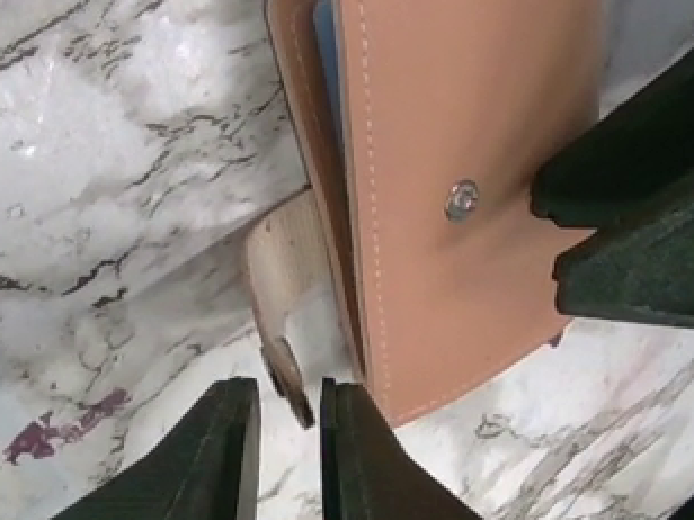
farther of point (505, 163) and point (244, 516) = point (505, 163)
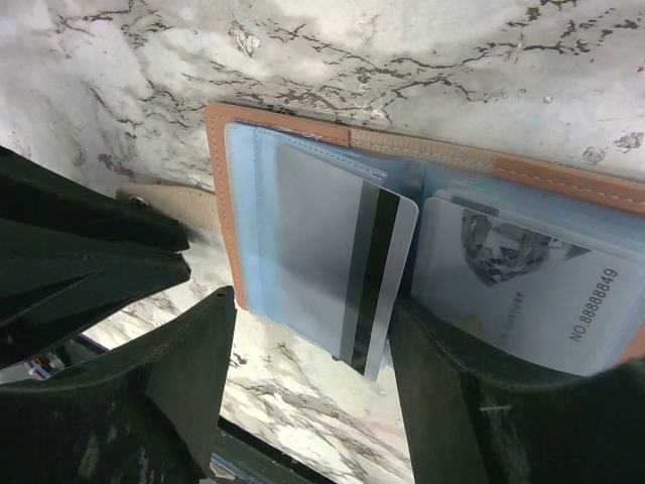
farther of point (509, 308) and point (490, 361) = point (509, 308)
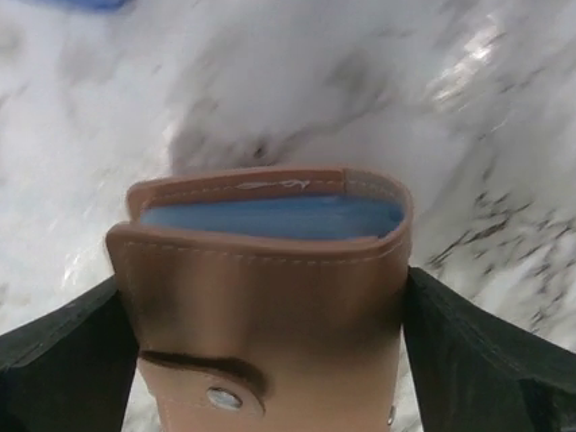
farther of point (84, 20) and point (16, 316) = point (16, 316)
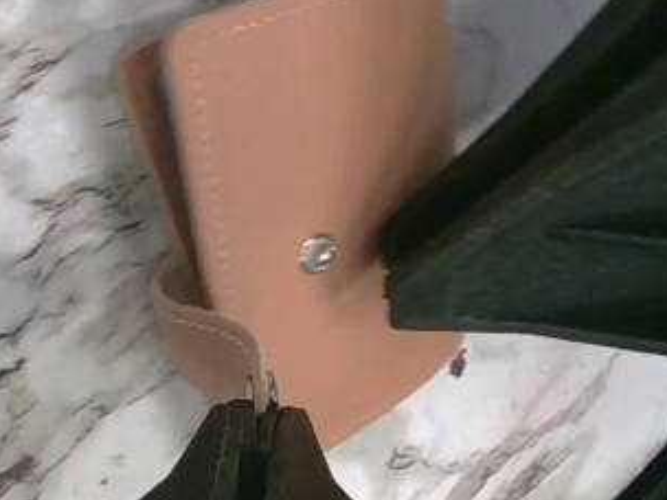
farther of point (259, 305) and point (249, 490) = point (259, 305)
